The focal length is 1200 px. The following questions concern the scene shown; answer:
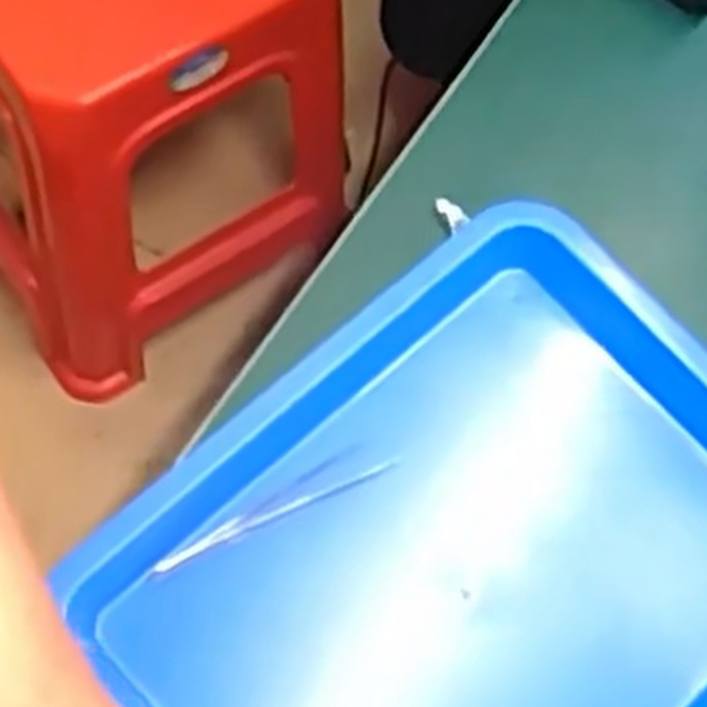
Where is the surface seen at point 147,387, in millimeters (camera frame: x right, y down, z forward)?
(-233, 39, 1357)

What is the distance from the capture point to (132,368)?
1312 mm

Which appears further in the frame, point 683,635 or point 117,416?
point 117,416

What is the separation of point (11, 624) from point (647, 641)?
0.391 meters

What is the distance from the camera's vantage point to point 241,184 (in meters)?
1.474

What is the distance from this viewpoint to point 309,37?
1.073 m

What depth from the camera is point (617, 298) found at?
1.983ft

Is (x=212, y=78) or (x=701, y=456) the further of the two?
(x=212, y=78)

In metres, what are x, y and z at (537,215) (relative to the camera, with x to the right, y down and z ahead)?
(0.091, -0.068, 0.605)

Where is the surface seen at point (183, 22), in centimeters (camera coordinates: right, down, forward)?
(-13.6, -26.2, 97.5)

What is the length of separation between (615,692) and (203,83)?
631mm

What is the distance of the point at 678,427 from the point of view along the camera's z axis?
0.600 m

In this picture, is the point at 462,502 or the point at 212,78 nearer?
the point at 462,502

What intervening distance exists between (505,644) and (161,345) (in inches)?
32.26

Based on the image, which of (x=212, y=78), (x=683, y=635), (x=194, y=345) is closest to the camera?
(x=683, y=635)

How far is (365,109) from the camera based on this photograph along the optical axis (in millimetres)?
1527

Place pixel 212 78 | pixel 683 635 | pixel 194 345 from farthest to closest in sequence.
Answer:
1. pixel 194 345
2. pixel 212 78
3. pixel 683 635

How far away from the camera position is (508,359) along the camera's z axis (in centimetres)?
61.6

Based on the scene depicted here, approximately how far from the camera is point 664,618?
0.582 metres

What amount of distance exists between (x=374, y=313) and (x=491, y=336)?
0.075 m

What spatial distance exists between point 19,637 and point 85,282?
0.976 metres

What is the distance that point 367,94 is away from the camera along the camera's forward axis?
1513 mm

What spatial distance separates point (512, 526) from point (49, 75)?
55.8cm
